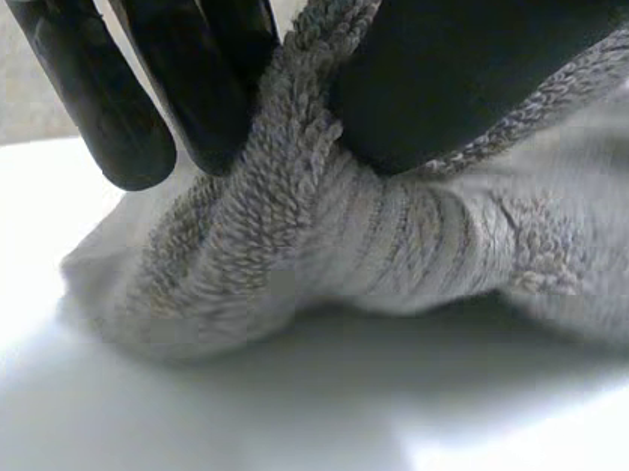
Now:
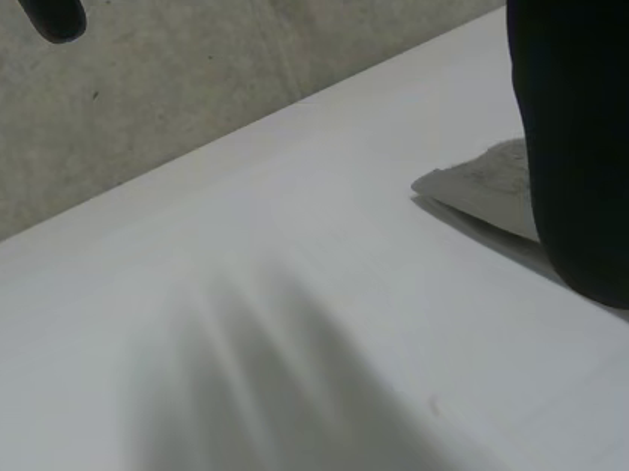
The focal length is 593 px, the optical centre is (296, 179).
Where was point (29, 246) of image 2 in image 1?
[49, 152]
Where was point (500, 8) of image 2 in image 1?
hidden
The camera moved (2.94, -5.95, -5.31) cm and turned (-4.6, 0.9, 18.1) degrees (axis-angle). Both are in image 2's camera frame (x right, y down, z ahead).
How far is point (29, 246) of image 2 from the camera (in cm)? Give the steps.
In image 1: (49, 152)
Lens distortion: small
Corrected for the turn = (49, 152) rotated by (4.6, -0.9, -18.1) degrees = (34, 185)
Shift in y = 185 − 246 = -61 px
Pixels from centre = 185 − 179 = 6 px
Depth = (focal length × move down − pixels from centre × move ahead) / shift = (593 × (-5.95) − 6 × (-5.31)) / (-61) = (-3528.35 − (-31.86)) / (-61) = -3496.49 / (-61) = 57.3 cm
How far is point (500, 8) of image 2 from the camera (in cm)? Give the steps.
In image 1: hidden, so can't triangulate
Depth ≈ 77.2 cm
